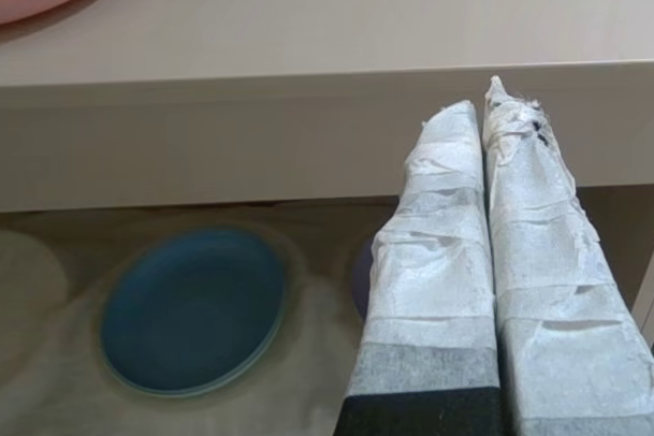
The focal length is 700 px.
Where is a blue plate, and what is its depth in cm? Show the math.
Location: (199, 296)
Edge pixels: (125, 381), (264, 243)
Span in pixels = √((264 − 125)² + (381 − 243)²) = 196 px
Physical span ≈ 19.4 cm
Distance from the camera = focal length × physical span / span in pixels = 700 × 19.4 / 196 = 69.3 cm
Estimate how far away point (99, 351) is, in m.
0.71
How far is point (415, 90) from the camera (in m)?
0.36
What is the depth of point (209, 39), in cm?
37.1
